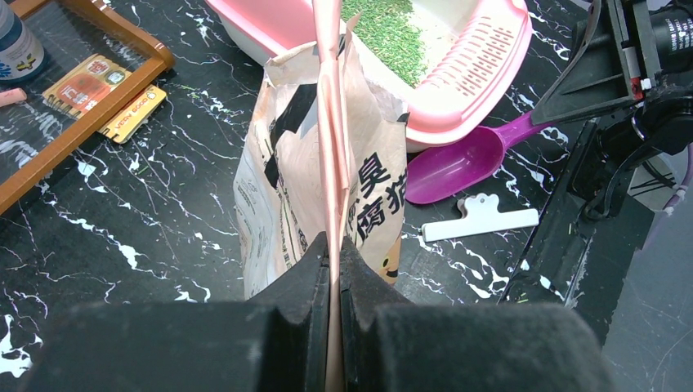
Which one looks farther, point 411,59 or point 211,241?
point 411,59

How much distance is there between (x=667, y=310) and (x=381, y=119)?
0.460m

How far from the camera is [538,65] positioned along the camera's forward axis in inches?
20.71

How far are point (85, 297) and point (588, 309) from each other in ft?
1.755

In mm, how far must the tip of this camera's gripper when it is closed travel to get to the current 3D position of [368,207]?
74

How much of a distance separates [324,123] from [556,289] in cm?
40.6

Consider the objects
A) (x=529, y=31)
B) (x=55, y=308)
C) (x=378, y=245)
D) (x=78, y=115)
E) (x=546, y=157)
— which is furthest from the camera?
(x=546, y=157)

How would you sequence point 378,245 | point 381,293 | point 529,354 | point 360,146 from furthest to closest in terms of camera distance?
point 378,245 → point 360,146 → point 381,293 → point 529,354

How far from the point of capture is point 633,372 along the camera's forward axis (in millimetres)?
386

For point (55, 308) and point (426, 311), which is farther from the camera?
point (55, 308)

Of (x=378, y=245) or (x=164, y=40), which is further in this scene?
(x=164, y=40)

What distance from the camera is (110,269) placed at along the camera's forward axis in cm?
34.5

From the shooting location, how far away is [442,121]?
1.151 feet

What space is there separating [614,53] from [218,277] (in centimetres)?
42.7

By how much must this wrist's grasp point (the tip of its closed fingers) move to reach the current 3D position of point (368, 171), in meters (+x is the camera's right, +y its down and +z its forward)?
(0.020, -0.034, 0.062)

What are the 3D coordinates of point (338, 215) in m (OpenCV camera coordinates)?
(0.000, 0.005, 0.122)

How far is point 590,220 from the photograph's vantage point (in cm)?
44.4

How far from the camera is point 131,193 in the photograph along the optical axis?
37.4cm

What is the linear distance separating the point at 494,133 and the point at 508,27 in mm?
148

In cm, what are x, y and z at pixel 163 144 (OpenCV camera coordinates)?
(-20.0, -6.2, 39.7)

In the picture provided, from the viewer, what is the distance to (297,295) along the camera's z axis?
82 millimetres

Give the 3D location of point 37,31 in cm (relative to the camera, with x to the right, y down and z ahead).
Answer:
(-36.4, -20.2, 41.9)

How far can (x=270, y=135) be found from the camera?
0.637ft

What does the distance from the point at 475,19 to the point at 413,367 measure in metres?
0.488

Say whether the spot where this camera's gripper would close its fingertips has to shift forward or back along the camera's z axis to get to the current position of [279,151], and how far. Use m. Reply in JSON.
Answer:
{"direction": "forward", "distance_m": 0.033}

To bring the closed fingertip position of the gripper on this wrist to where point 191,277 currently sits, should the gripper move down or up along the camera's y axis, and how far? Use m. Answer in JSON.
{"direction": "down", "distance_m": 0.061}

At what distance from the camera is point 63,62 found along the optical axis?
1.345 feet
